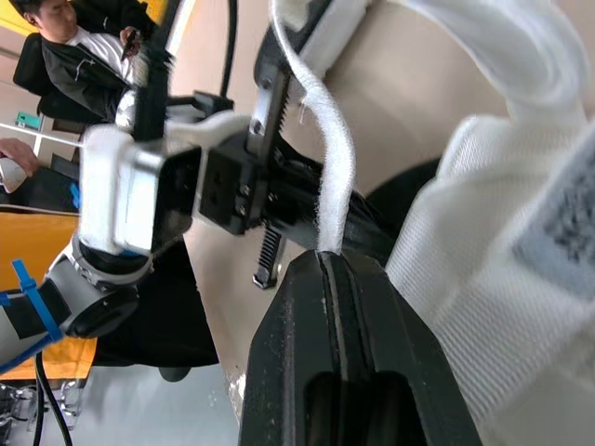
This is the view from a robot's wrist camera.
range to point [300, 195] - 6.8 inches
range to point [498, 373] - 3.2 inches
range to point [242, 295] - 11.4 inches
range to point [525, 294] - 3.3 inches
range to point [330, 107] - 4.7 inches
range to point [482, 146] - 4.8 inches
